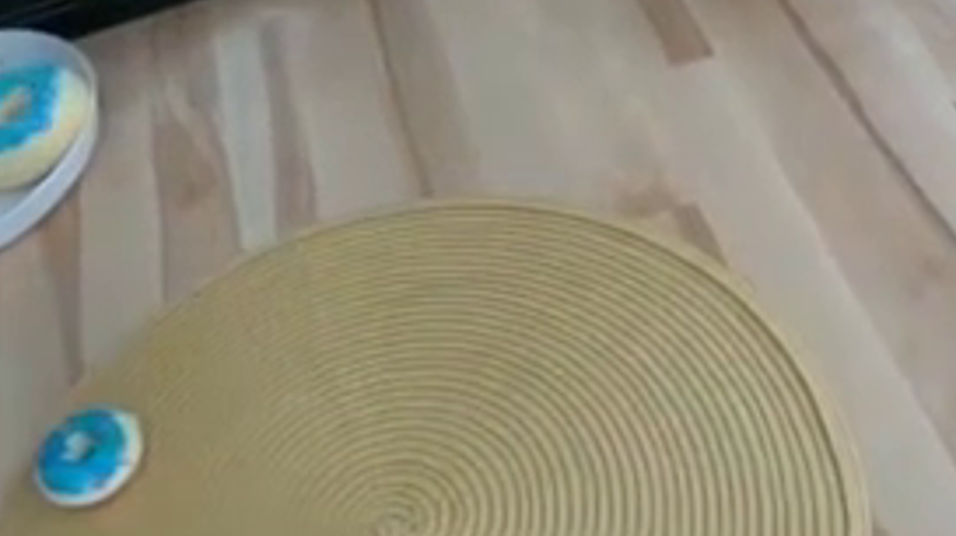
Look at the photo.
Right or left: which direction should I push the blue-iced donut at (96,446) to close its gap with the photo's centre line? right
Would swinging the camera right bring the blue-iced donut closer to the middle of the image? no
